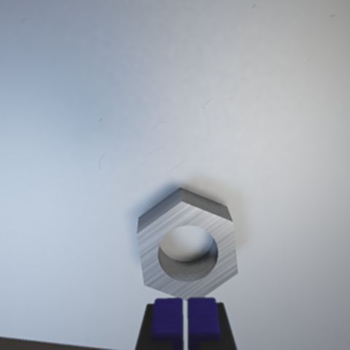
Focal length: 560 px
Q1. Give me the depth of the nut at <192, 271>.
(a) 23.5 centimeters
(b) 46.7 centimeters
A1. a

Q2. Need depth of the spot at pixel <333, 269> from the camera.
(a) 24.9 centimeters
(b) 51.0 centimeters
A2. a

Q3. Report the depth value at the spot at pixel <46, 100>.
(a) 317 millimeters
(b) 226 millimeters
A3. b

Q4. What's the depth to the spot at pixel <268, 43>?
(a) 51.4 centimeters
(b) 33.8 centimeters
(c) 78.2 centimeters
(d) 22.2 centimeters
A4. d

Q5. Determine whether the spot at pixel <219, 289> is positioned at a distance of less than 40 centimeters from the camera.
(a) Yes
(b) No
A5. a

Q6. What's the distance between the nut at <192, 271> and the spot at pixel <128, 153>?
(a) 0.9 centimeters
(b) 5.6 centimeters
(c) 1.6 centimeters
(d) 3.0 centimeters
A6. b

